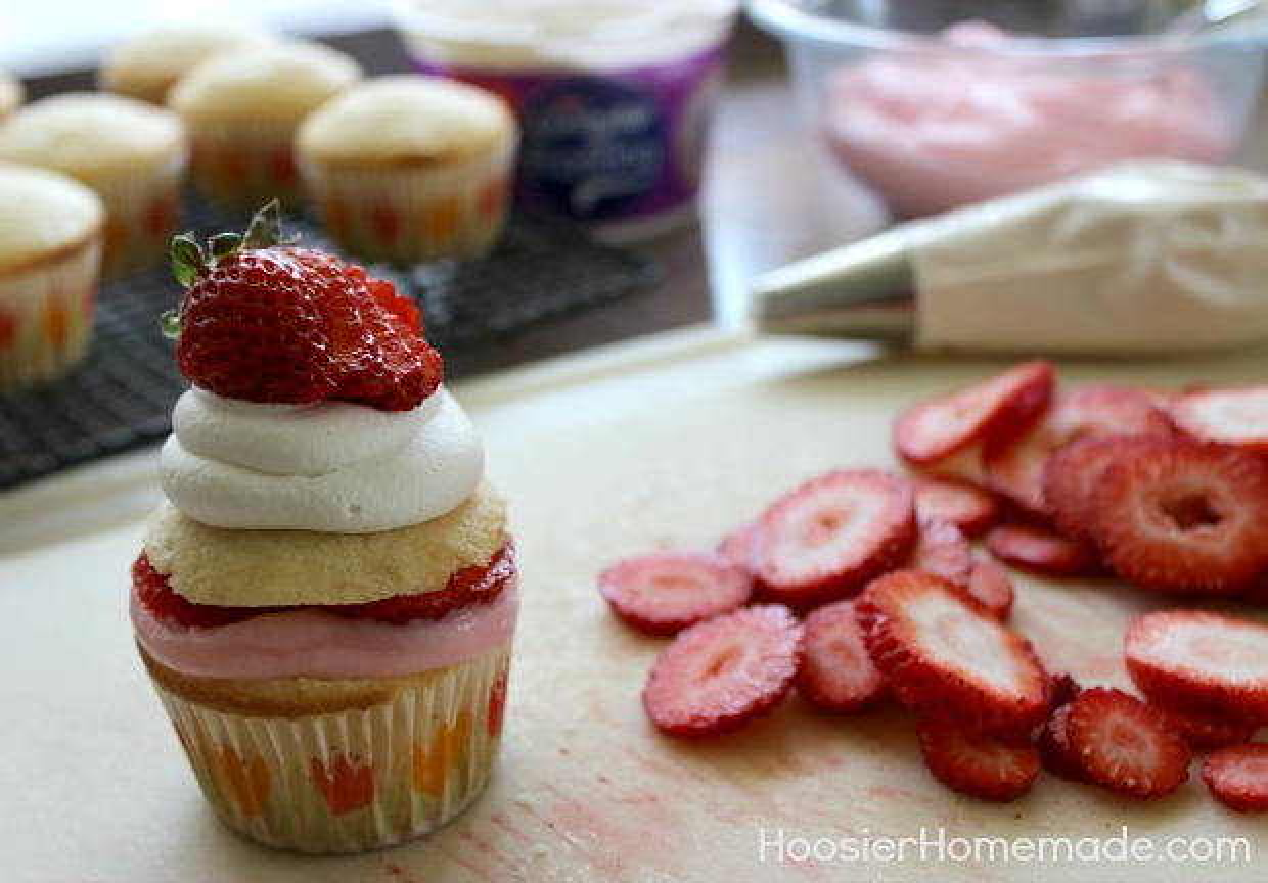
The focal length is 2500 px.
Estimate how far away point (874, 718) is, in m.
0.519
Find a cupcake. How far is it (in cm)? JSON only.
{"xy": [322, 561], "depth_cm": 45.6}
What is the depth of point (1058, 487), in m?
0.573
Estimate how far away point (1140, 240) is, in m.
0.675
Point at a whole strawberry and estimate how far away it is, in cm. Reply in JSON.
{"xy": [295, 326], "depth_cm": 44.7}
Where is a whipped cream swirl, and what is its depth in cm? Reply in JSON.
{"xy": [320, 465], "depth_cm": 45.4}
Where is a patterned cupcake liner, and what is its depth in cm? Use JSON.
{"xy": [352, 759], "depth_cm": 47.3}
